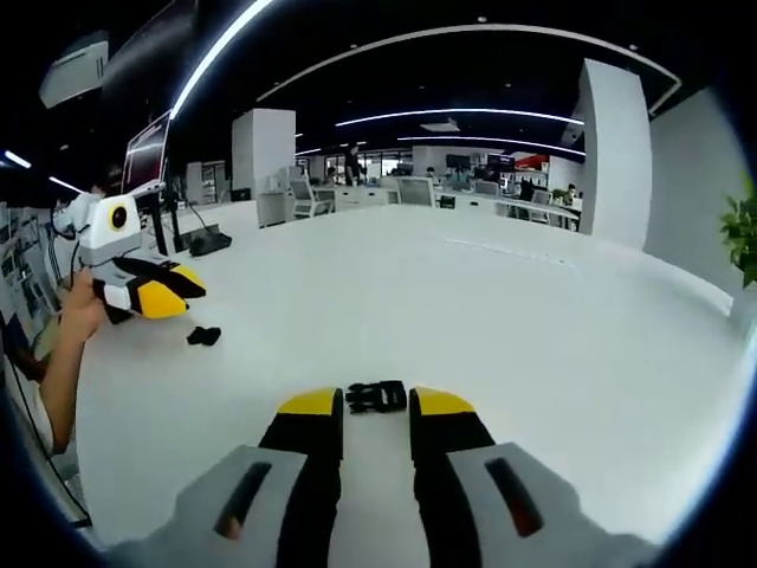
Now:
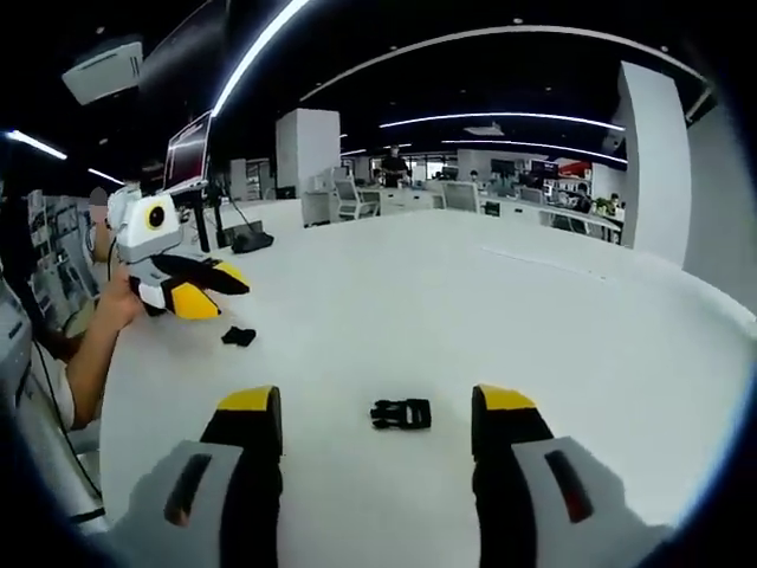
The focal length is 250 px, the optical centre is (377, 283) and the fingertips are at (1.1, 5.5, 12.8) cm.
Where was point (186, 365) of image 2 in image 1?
[154, 367]
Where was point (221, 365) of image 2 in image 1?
[189, 365]
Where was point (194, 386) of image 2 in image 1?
[164, 388]
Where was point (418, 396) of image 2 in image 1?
[391, 378]
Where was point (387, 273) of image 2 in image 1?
[346, 267]
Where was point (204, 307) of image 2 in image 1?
[171, 303]
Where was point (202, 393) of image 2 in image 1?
[174, 394]
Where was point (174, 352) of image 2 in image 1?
[140, 356]
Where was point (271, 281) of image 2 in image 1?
[230, 281]
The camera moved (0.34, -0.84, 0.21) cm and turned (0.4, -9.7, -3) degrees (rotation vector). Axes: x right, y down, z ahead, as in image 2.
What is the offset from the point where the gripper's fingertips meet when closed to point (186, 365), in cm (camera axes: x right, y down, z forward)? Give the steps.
Match in image 1: (154, 367)
Lens distortion: too large to triangulate
Depth by eye ≈ 15.8 cm
Right of the camera ≈ -16.2 cm
Down from the camera ≈ 7.0 cm
From the fingertips = (right, down, depth) − fingertips = (-16.2, 7.0, 15.8) − (1.1, 5.5, 12.8) = (-17.3, 1.5, 3.0) cm
Between the fingers? no
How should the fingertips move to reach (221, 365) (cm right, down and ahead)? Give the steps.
Match in image 1: (189, 365)
Lens distortion: too large to triangulate
Depth by eye ≈ 16.5 cm
Right of the camera ≈ -12.5 cm
Down from the camera ≈ 6.6 cm
From the fingertips = (right, down, depth) − fingertips = (-12.5, 6.6, 16.5) − (1.1, 5.5, 12.8) = (-13.6, 1.1, 3.7) cm
Between the fingers? no
